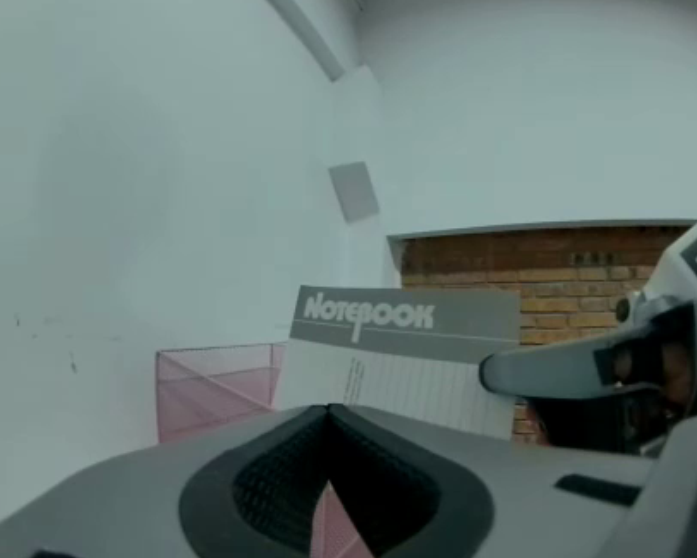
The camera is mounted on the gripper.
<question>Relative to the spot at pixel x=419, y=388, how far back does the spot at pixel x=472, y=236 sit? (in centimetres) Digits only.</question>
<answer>80.4</answer>
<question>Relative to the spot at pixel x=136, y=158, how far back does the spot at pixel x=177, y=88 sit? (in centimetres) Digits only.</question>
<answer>5.3</answer>
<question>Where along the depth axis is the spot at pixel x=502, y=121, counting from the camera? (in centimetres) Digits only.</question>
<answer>83.1</answer>
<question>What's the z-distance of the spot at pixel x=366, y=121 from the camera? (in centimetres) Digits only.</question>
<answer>87.6</answer>
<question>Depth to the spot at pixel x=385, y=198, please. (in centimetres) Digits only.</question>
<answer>95.9</answer>
